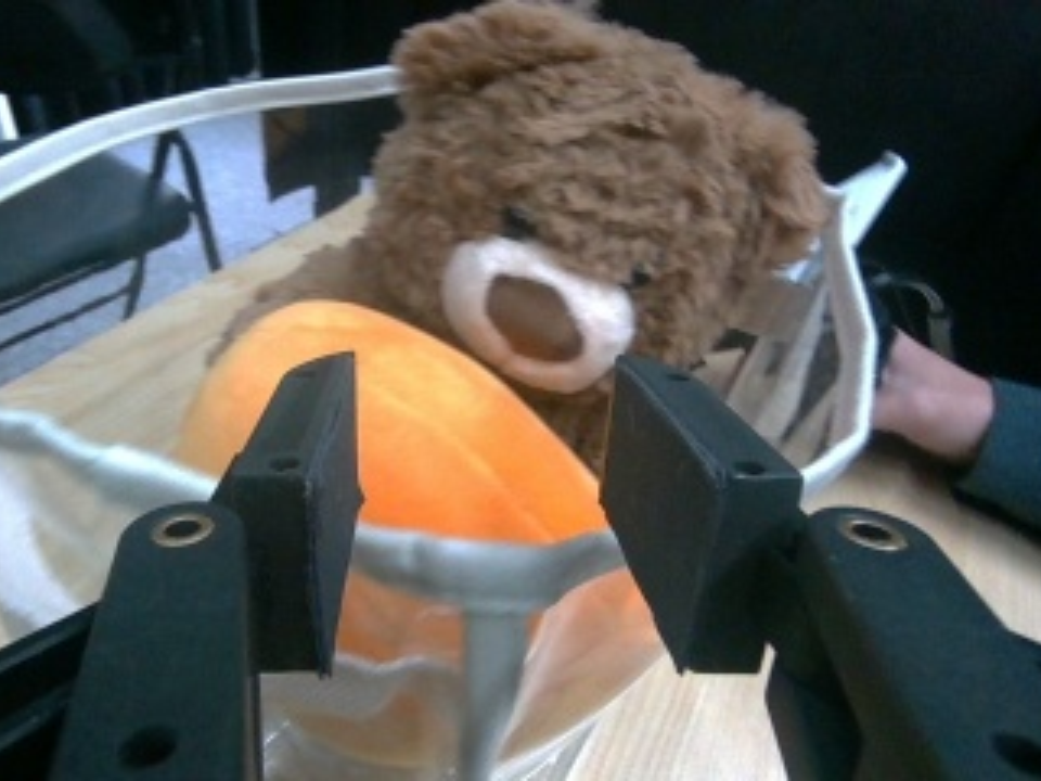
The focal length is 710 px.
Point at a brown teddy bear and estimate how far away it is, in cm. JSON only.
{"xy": [600, 187], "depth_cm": 21.1}
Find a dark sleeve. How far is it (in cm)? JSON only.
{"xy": [1039, 473], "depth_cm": 36.5}
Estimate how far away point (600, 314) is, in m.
0.215
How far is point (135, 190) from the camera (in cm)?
100.5
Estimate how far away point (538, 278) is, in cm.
21.5
